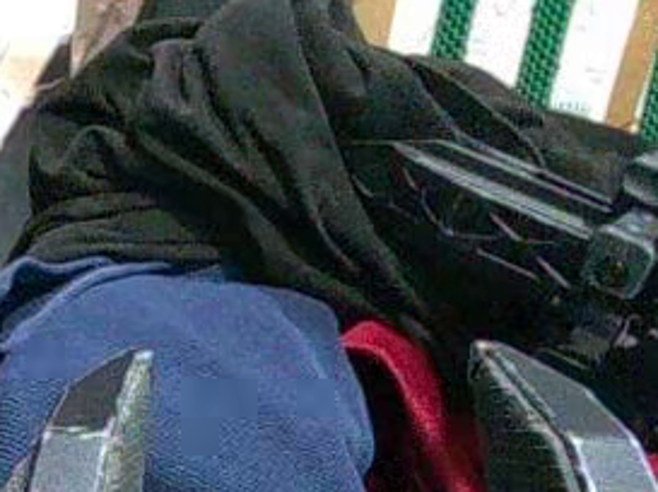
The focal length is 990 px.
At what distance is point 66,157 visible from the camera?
11.89 inches

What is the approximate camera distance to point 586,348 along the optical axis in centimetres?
24.3

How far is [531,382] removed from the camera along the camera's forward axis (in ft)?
0.328

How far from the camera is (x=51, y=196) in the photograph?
0.310 metres

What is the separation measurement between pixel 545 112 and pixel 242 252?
0.586 ft

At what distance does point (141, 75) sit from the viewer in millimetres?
301

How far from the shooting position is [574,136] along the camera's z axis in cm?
39.9

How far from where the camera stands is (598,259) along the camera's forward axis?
8.85 inches

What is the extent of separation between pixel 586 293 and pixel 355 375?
67mm

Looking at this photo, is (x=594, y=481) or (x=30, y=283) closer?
(x=594, y=481)

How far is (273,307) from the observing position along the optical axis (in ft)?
0.849

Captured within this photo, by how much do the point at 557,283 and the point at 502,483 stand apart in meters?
0.152

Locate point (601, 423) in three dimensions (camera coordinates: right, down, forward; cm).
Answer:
(2.4, 1.6, 9.1)

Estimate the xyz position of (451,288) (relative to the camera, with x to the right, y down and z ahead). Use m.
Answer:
(0.032, 0.011, 0.270)

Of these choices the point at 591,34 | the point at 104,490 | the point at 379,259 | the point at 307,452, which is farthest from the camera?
the point at 591,34

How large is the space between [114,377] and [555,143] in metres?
0.286

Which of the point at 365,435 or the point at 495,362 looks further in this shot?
the point at 365,435

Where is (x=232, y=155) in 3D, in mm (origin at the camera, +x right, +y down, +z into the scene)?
(-27, -25, 272)

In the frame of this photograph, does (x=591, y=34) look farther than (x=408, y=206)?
Yes

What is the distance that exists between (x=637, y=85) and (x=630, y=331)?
21.9cm

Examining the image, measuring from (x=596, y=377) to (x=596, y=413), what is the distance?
0.514ft

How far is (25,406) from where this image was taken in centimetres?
21.4

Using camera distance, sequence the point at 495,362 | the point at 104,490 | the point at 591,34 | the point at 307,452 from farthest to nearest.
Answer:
the point at 591,34, the point at 307,452, the point at 495,362, the point at 104,490
